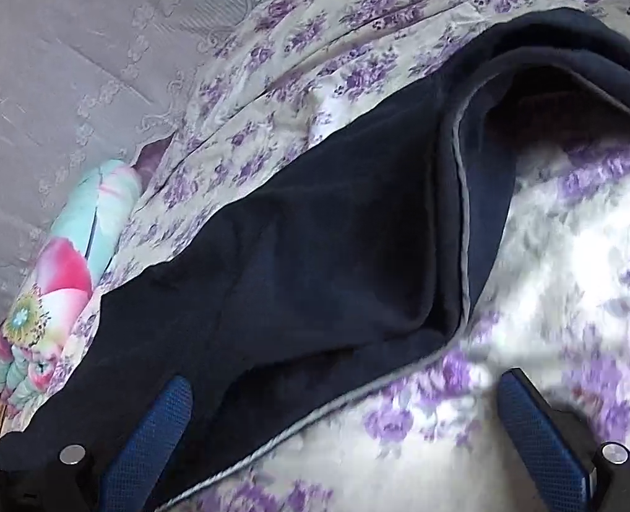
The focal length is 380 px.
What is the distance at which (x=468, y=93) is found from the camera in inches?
4.28

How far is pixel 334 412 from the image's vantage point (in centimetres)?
13.1

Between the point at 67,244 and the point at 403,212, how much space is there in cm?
56.2

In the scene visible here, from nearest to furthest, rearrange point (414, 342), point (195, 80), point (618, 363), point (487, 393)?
point (618, 363) < point (487, 393) < point (414, 342) < point (195, 80)

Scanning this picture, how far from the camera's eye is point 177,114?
0.633 metres

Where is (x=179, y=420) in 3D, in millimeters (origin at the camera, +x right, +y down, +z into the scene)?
(-39, 46, 96)

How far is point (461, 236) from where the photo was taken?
0.369 feet

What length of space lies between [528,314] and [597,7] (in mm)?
255

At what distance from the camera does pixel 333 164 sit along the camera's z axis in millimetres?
221

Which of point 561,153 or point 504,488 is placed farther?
point 561,153

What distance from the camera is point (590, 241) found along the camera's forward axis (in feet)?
0.333

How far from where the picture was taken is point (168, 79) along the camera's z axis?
58.1 centimetres

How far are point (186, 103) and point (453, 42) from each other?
49.7 cm

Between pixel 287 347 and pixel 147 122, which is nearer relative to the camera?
pixel 287 347

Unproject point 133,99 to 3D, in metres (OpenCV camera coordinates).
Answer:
(-0.344, -0.293, 0.614)

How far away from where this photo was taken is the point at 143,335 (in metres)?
0.274

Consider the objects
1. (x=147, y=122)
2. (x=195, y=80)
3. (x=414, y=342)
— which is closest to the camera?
(x=414, y=342)

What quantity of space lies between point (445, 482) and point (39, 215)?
996 mm

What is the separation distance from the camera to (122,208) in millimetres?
633

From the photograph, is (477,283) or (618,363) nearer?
(618,363)

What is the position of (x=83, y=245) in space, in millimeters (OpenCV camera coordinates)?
(-376, -19, 535)

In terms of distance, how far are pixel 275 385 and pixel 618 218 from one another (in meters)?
0.137

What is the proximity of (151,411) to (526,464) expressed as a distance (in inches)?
3.75
